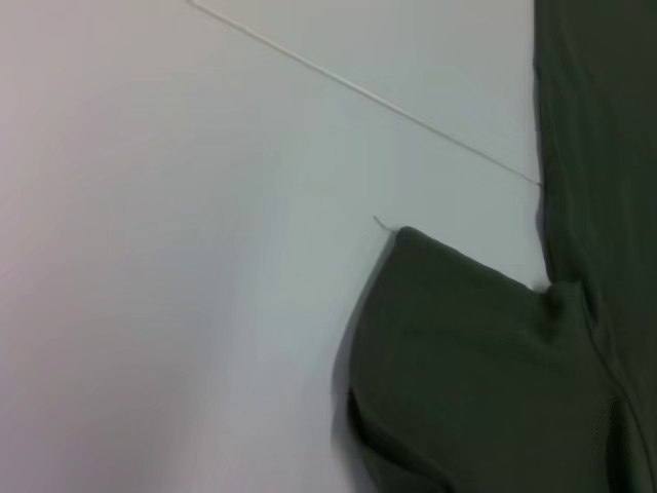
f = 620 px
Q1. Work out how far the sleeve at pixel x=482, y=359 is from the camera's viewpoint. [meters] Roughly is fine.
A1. Somewhere near 0.26 m.

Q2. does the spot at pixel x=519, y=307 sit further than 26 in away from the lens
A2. no

